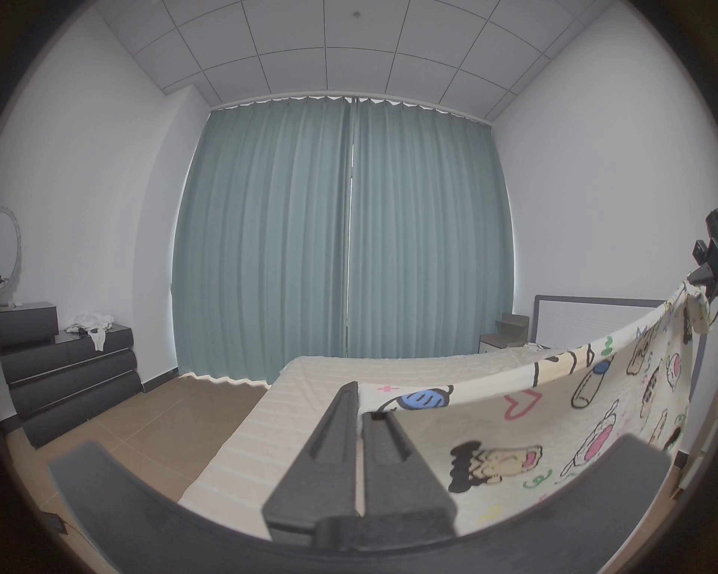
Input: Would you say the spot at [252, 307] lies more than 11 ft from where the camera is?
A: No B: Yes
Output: A
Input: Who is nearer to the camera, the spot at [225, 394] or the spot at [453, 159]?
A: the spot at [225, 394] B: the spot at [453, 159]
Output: A
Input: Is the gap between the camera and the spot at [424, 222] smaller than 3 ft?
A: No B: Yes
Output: A
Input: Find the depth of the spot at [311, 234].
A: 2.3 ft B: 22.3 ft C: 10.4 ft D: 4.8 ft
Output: D
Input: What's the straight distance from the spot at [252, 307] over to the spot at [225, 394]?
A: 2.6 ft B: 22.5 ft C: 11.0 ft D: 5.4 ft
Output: A
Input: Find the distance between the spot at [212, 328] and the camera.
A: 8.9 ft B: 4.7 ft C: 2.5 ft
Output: B
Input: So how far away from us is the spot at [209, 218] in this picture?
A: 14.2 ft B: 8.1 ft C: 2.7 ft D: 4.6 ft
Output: D
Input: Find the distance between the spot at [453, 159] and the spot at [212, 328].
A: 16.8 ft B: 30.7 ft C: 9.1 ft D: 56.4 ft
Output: C
